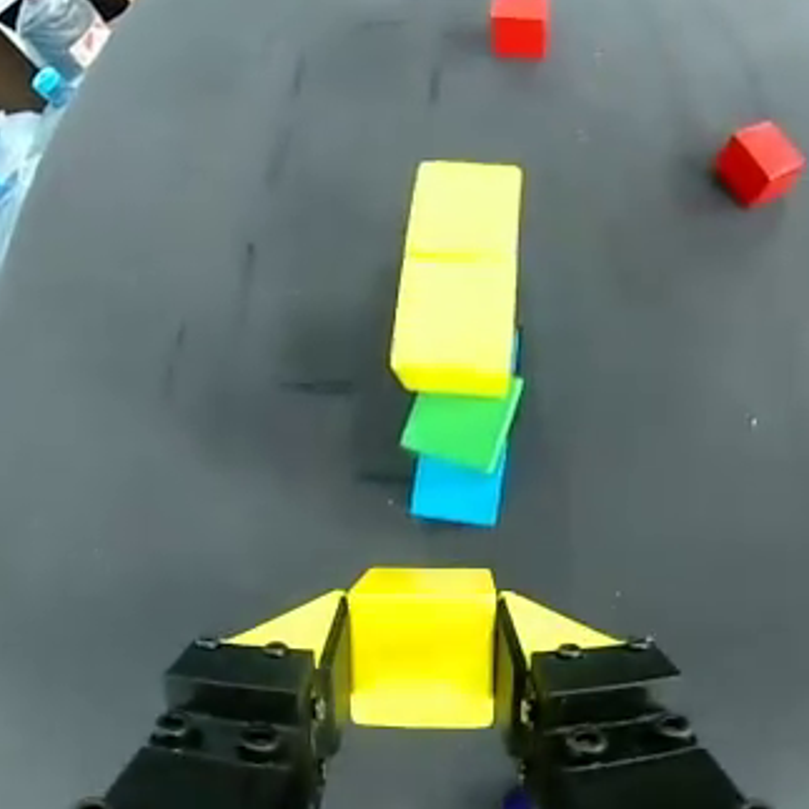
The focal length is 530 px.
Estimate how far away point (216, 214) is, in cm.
25.7
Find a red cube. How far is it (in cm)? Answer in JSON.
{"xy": [760, 164], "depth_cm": 19.2}
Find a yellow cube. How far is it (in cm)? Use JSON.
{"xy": [454, 306], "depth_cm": 13.5}
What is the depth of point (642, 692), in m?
0.070
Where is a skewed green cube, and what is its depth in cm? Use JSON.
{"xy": [449, 427], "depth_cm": 15.8}
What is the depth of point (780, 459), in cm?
19.6
